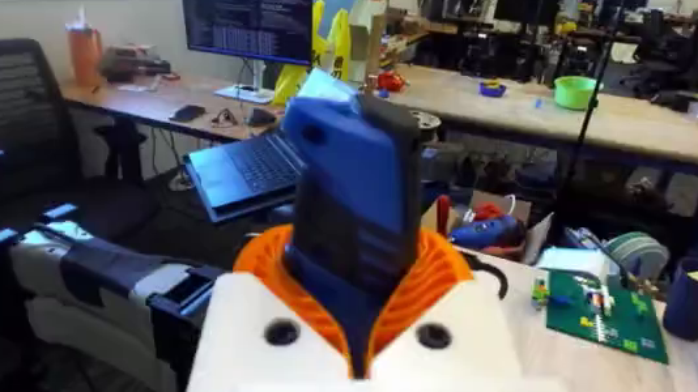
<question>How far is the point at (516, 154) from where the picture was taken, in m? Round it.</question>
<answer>3.3 m</answer>
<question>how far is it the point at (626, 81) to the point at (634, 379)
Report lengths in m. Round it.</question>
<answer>6.7 m</answer>
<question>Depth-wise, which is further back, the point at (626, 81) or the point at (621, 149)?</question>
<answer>the point at (626, 81)</answer>
